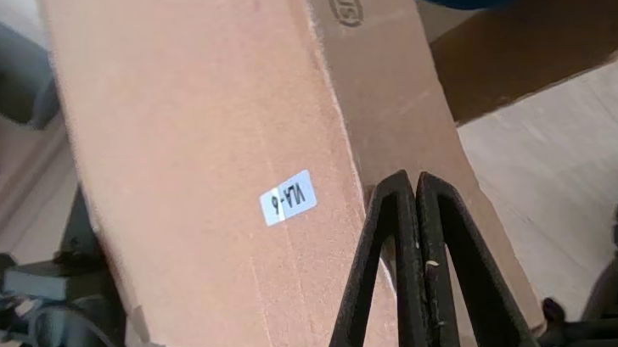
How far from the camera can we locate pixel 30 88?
1079 millimetres

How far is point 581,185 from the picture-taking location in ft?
2.019

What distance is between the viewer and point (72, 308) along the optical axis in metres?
0.397

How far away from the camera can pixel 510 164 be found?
0.651m

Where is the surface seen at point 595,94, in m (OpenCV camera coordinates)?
(0.271, -0.075, 0.497)

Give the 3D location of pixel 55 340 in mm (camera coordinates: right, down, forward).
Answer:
(-184, 123, 413)

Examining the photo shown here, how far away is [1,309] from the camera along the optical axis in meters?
0.455

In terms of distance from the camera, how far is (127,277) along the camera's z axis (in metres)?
0.376

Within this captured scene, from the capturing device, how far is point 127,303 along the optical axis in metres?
0.391

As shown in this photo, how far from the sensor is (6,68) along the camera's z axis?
3.468 feet

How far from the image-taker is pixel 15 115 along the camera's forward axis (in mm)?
1103
